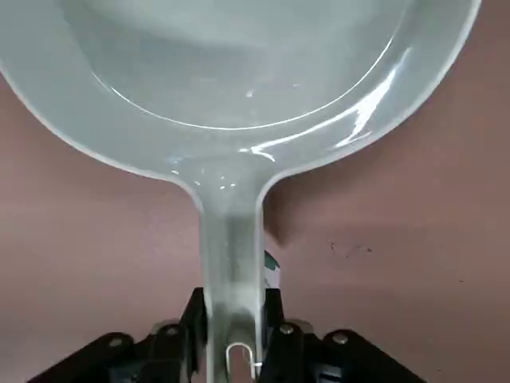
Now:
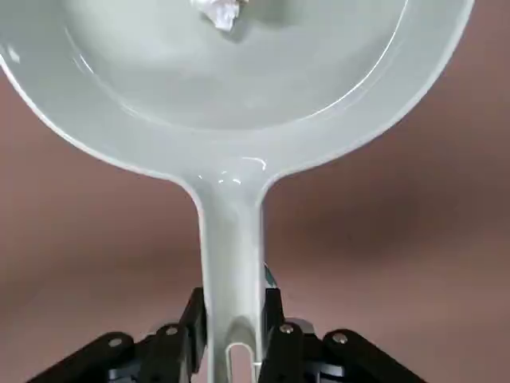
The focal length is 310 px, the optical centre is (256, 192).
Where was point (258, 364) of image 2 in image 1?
moved
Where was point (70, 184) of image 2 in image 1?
[83, 246]
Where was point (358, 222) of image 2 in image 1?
[456, 361]
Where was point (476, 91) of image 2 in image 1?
out of view
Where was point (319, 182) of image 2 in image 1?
[430, 313]
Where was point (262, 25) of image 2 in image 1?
out of view
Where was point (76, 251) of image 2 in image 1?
[83, 320]
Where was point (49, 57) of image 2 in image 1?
out of view
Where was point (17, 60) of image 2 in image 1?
out of view
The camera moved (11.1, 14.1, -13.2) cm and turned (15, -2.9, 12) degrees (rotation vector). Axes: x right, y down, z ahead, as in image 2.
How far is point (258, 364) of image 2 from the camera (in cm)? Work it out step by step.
Same point in image 1: it moved, so can't triangulate
Estimated depth ≈ 13.8 cm
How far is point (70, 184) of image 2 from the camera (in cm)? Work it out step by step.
Same point in image 1: (83, 246)
Lens distortion: small
With the camera's turn undone = (83, 246) rotated by (-15, 2.9, -12) degrees = (112, 370)
Shift in y = 370 - 184 = 186 px
Pixels from centre = 370 - 192 = 178 px
Depth = (focal length * move down - pixels from centre * move ahead) / shift = (310 * 14.1 - 178 * (-13.2)) / 186 = (4371 - (-2349.6)) / 186 = 6720.6 / 186 = 36.1 cm
